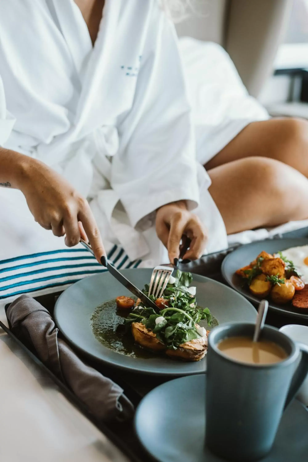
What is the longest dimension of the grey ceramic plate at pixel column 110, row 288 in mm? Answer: Around 267 mm.
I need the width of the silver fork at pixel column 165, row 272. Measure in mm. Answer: Around 24 mm.
